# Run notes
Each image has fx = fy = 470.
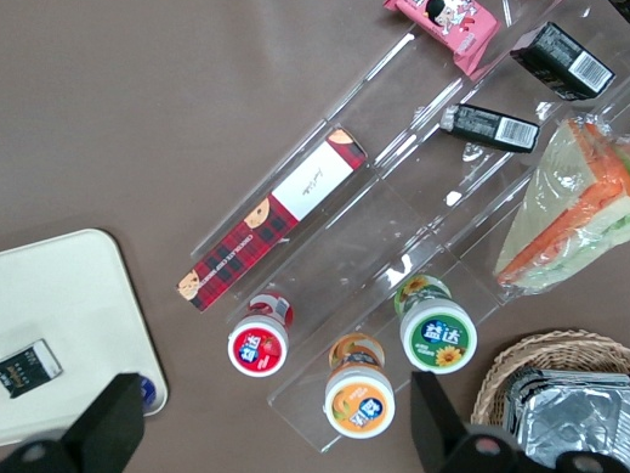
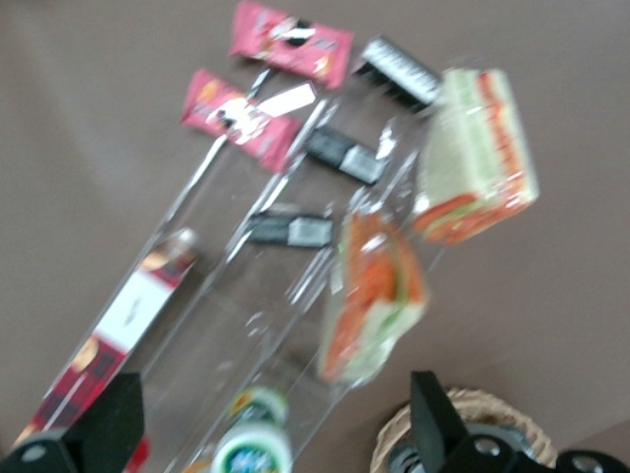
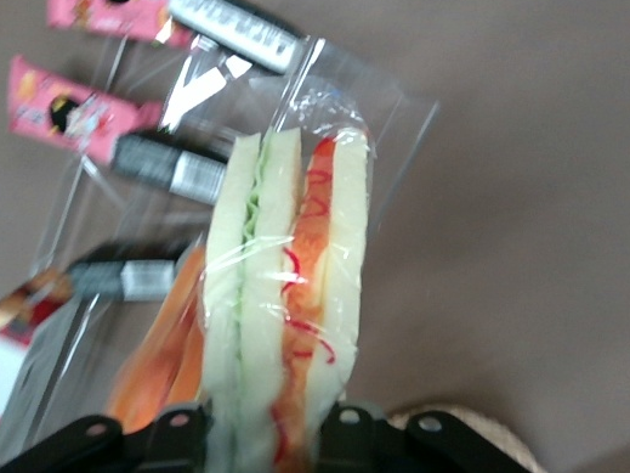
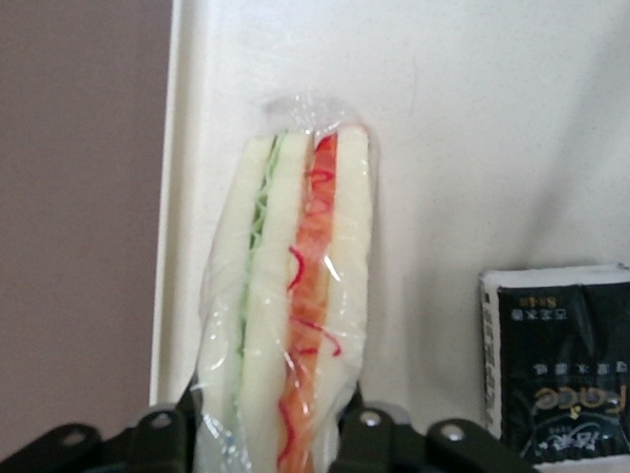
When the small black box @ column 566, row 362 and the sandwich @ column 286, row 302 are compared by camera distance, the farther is the small black box.
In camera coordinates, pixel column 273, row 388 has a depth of 4.7 in.
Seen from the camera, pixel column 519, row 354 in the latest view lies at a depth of 6.5 in.
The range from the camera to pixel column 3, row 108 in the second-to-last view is 16.5 in.
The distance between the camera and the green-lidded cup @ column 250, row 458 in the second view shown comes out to 13.5 in.
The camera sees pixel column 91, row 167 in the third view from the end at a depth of 21.1 in.
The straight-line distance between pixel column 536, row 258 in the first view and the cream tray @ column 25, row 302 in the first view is 24.5 in.
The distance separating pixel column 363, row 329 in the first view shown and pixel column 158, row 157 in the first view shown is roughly 12.7 in.
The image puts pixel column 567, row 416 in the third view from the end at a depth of 23.7 in.
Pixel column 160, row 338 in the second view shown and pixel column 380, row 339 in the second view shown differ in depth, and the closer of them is pixel column 380, row 339 in the second view shown.
